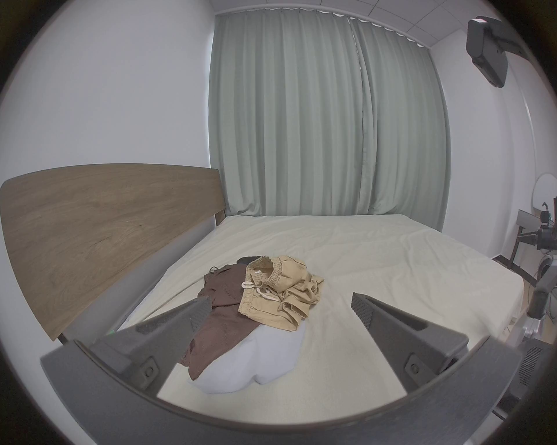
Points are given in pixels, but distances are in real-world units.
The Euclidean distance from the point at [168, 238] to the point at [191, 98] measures 1.092 m.
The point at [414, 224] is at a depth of 1.125 m.
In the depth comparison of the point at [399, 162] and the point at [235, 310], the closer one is the point at [235, 310].
